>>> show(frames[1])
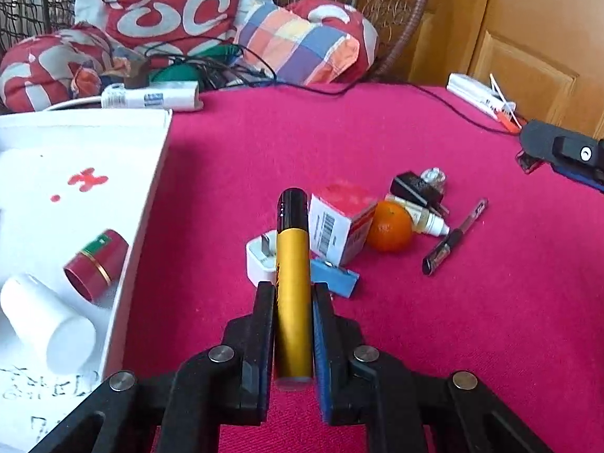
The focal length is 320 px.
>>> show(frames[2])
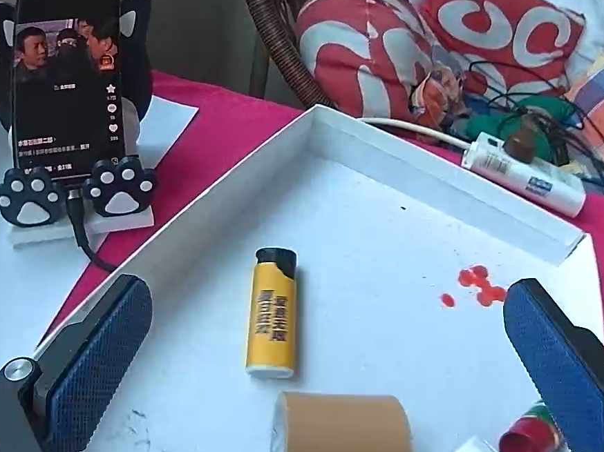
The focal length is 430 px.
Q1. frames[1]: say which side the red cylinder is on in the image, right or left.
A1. left

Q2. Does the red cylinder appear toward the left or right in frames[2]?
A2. right

